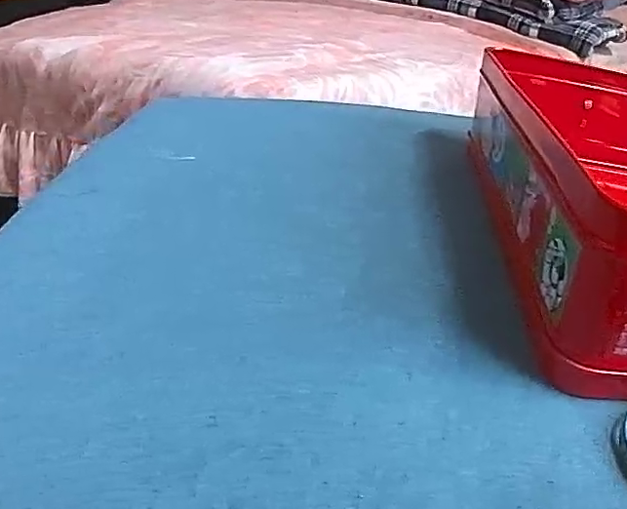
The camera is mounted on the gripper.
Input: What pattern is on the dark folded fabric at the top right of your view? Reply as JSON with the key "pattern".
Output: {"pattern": "plaid"}
Input: Is the blue tablecloth at pixel (169, 371) in front of the spot at (244, 458), as seen from the camera? Format: JSON
Output: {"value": false}
Input: Please tell me the depth of the pink bed at pixel (227, 49) as seen from the camera. Measure in inches. A rough figure will do. Format: JSON
Output: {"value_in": 31}
Input: So how much further back is the spot at (24, 112) than the spot at (275, 152), then, in inches? A rough figure will do. Format: JSON
Output: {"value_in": 26}
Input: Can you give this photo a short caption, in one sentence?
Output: A red container sits at the right side of a blue surface, with pink fabric behind it.
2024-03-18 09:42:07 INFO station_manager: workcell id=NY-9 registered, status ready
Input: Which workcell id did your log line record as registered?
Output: Workcell NY-9
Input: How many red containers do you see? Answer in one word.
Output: One
